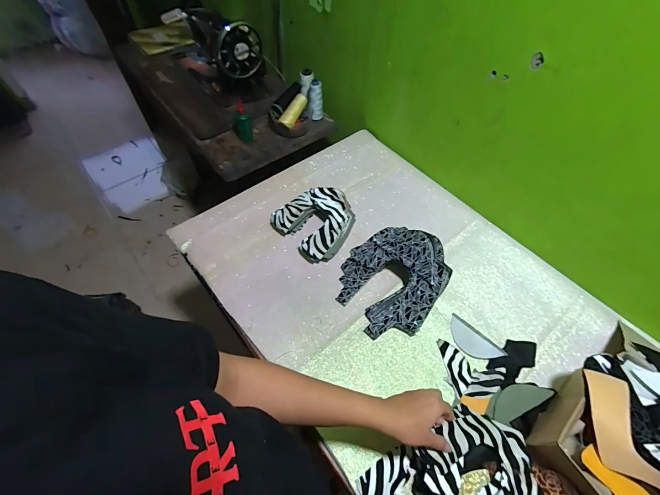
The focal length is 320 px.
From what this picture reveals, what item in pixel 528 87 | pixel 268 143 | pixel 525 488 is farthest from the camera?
pixel 268 143

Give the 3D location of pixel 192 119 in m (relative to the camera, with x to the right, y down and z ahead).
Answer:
(-0.401, -0.372, 0.926)

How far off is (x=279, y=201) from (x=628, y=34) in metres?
0.65

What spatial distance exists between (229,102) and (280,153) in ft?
0.78

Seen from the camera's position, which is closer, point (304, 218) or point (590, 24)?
point (590, 24)

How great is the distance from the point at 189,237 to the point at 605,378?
0.78m

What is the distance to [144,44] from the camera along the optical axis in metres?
1.14

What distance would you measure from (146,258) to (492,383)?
151.5 cm

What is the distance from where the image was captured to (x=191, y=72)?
1007 mm

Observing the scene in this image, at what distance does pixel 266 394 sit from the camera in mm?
370

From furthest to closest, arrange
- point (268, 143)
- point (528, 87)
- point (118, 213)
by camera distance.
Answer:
point (118, 213) → point (268, 143) → point (528, 87)

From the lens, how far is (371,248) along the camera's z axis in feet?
2.15

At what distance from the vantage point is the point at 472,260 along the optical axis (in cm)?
70.1

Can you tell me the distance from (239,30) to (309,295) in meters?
0.68

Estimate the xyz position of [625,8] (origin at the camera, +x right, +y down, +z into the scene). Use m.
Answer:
(0.384, -0.311, 0.415)

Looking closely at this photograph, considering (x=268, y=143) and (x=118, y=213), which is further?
(x=118, y=213)

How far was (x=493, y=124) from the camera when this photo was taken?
64.2 cm

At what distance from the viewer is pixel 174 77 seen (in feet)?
3.33

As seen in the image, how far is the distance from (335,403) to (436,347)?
0.28 m

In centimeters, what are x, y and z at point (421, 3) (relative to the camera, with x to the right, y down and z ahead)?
(18.9, -50.6, 66.0)

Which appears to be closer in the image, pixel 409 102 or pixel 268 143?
pixel 409 102

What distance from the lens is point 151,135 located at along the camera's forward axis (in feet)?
6.80

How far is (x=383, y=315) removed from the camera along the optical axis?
0.61 m
